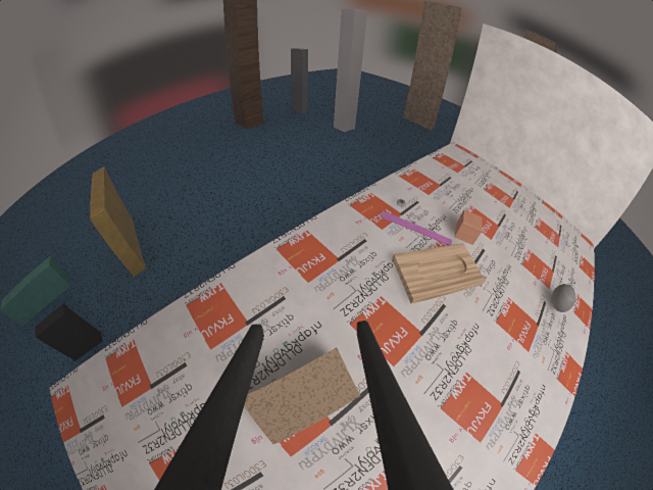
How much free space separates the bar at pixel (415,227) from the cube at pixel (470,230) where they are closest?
1.3 centimetres
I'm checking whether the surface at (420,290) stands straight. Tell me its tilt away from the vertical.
90°
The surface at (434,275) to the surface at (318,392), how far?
26.1 centimetres
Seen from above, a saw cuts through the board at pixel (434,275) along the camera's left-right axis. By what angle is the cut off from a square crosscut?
75°
